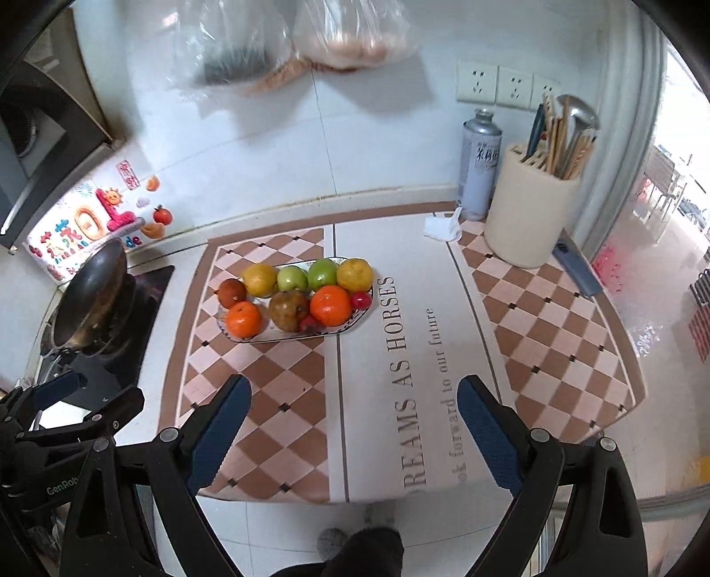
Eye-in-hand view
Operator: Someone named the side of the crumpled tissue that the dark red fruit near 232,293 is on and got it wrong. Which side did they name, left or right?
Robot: right
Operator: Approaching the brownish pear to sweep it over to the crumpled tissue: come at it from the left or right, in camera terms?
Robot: left
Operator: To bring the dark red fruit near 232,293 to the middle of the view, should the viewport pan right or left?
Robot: left
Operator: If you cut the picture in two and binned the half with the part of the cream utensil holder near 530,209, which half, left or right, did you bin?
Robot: right
